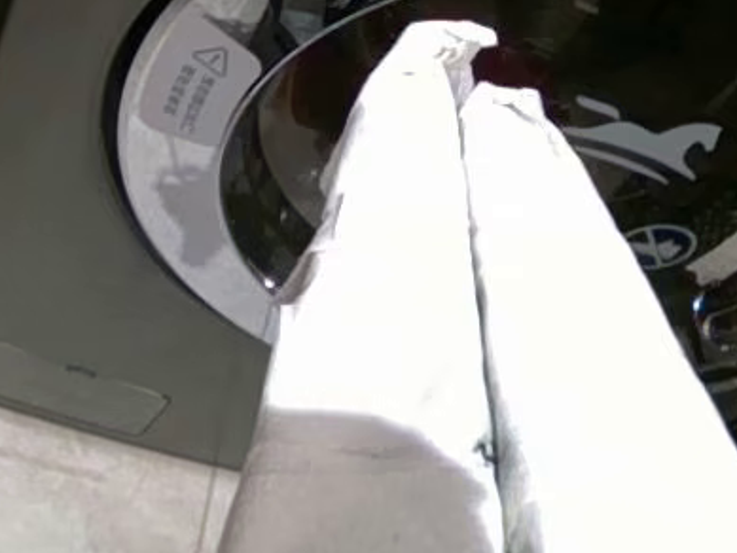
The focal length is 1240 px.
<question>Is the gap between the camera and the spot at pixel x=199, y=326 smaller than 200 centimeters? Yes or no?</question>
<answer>Yes</answer>
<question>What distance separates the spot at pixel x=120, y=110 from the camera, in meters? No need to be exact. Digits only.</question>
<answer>0.74</answer>
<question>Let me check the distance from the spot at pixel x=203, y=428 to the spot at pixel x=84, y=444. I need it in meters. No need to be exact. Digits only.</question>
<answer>0.14</answer>
